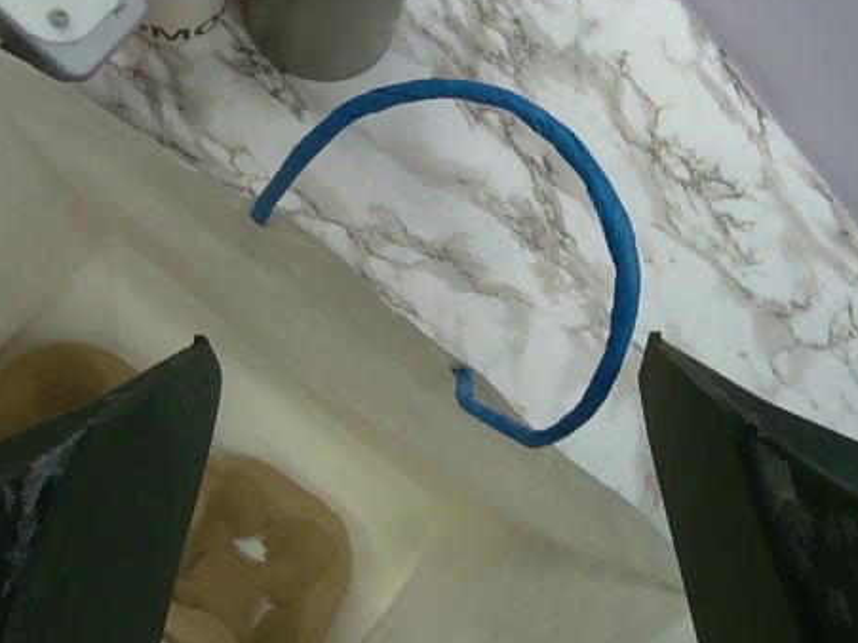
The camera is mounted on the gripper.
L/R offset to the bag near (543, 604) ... 4 centimetres right
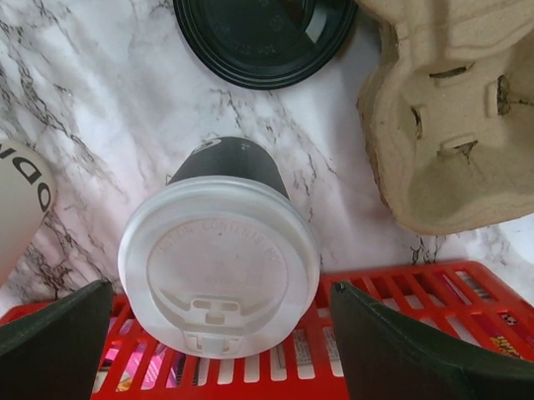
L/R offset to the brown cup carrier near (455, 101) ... 13 centimetres right
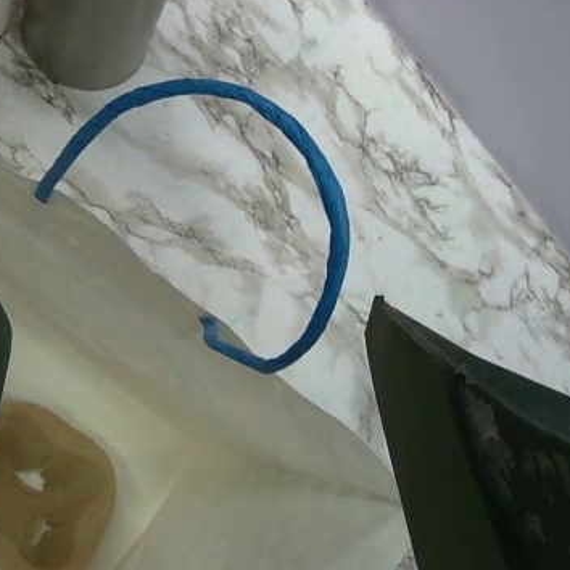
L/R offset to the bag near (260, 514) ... 3 centimetres right
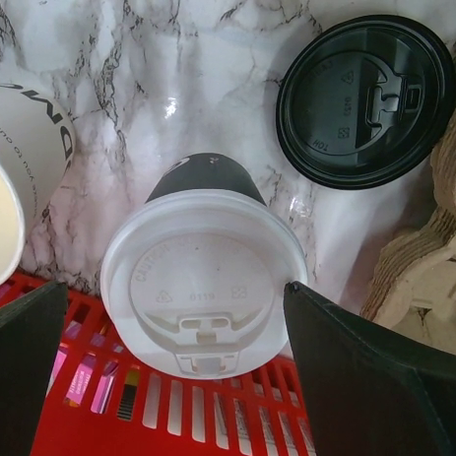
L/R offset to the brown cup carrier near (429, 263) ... 14 centimetres right
